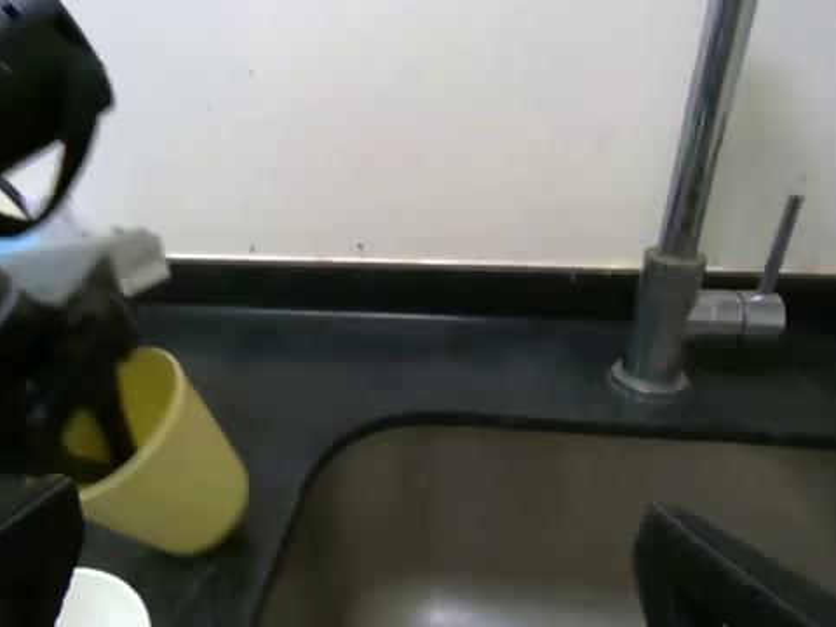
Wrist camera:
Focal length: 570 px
### The tilted yellow cup at (166, 457): nearer than 3.3 inches to the end effector's fingertips?
A. No B. Yes
A.

